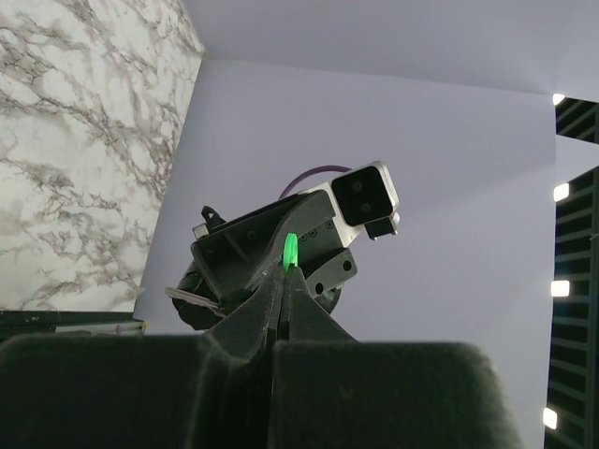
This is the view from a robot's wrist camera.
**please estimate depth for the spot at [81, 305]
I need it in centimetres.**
67.7

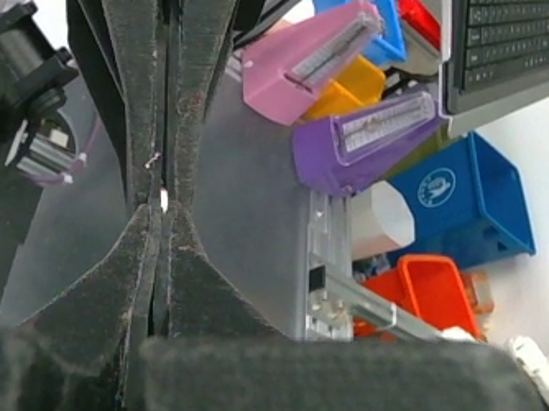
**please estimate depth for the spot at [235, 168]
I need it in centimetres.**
84.4

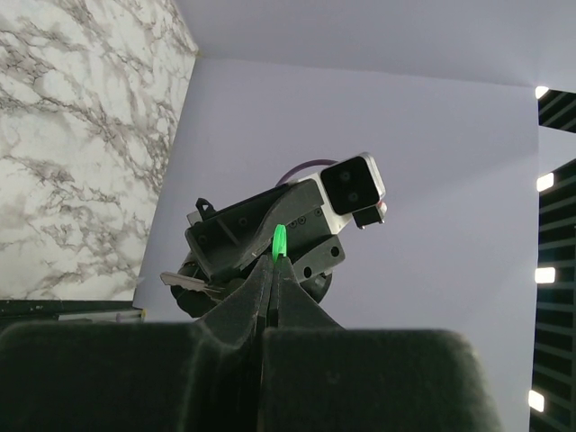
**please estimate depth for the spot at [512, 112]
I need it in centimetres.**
89.6

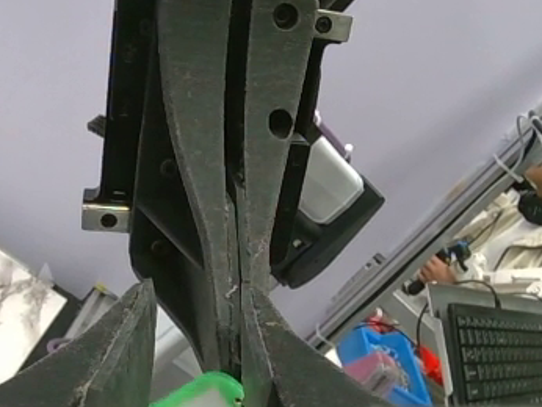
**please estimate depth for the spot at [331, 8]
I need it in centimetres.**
28.6

